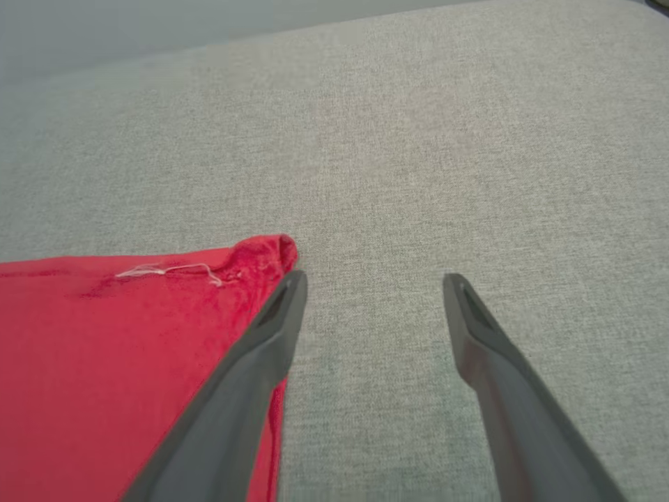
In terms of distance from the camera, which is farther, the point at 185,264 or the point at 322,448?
the point at 185,264

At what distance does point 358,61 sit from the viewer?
10.11 inches

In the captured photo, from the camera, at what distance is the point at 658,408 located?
0.122m

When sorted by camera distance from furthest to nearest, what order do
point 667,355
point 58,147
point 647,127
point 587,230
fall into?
1. point 58,147
2. point 647,127
3. point 587,230
4. point 667,355

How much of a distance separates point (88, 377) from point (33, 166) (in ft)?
0.595

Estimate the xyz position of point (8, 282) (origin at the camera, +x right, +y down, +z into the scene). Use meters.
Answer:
(-0.183, 0.017, 0.200)

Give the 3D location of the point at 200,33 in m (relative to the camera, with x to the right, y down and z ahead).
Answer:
(-0.199, -0.324, 0.517)

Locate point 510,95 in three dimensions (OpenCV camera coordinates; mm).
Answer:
(114, -101, 212)

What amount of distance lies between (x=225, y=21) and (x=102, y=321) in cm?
49.2

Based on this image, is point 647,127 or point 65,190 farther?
point 65,190

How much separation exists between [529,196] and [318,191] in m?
0.114

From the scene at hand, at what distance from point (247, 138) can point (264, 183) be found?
4.4cm

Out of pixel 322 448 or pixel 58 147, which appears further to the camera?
pixel 58 147

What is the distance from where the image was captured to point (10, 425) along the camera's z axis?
0.162 meters

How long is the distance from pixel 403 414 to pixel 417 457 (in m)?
0.016

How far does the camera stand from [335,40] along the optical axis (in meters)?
0.281

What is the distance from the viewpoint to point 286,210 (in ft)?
0.632

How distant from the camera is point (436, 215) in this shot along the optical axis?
0.574ft

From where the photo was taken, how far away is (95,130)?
0.264m

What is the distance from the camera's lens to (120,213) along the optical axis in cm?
21.4

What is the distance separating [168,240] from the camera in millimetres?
197

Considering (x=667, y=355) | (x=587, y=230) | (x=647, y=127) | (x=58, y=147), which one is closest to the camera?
(x=667, y=355)

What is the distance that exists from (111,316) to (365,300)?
12.7cm
